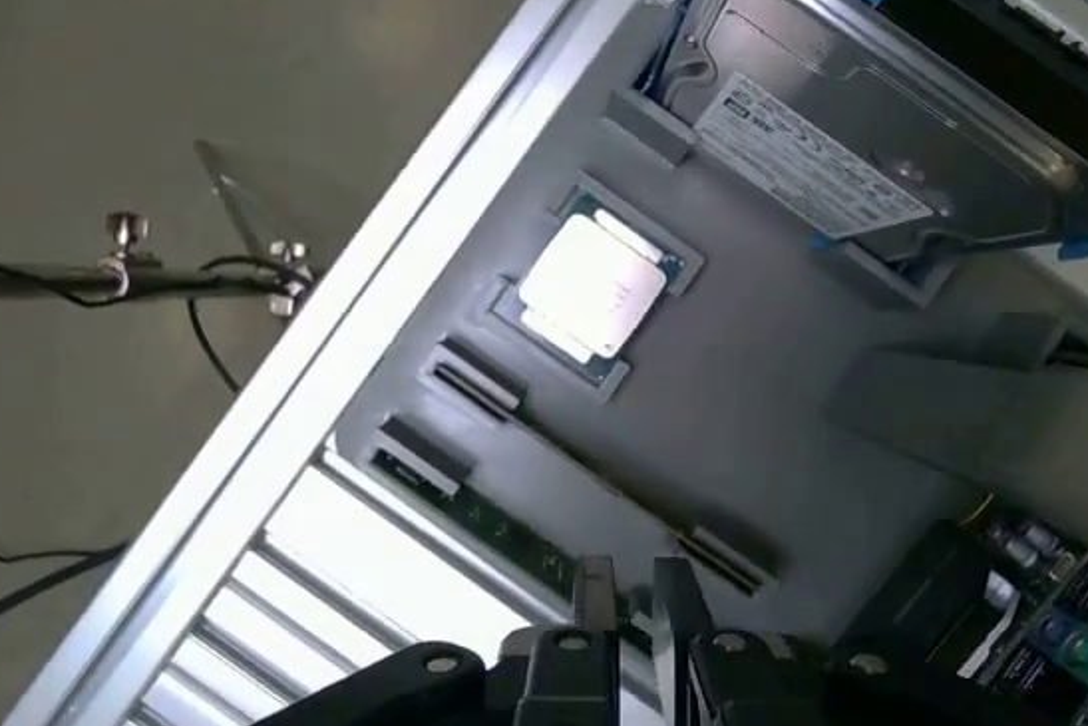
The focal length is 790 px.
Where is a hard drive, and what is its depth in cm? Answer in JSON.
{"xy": [850, 122], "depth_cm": 18.2}
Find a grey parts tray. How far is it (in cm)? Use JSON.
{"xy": [709, 424], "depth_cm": 29.1}
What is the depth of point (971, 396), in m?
0.193
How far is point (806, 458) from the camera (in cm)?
29.2
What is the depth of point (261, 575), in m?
0.297
